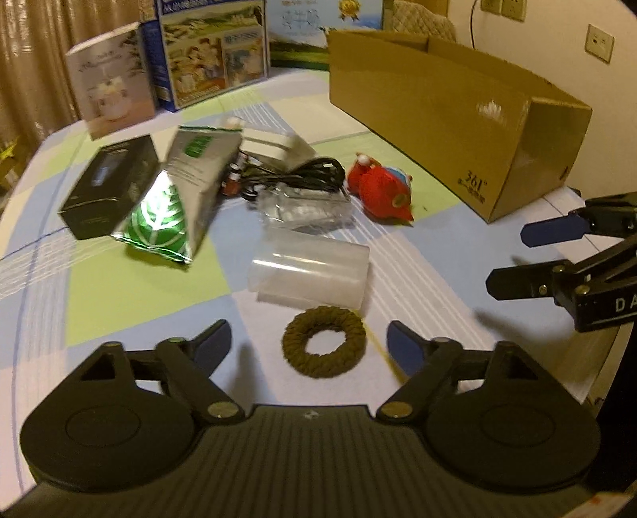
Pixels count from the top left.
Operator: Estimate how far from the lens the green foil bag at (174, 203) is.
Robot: 9.1 inches
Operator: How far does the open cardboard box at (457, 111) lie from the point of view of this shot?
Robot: 9.1 inches
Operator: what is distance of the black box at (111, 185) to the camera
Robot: 9.2 inches
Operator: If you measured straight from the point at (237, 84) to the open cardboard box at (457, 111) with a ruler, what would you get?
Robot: 17.6 inches
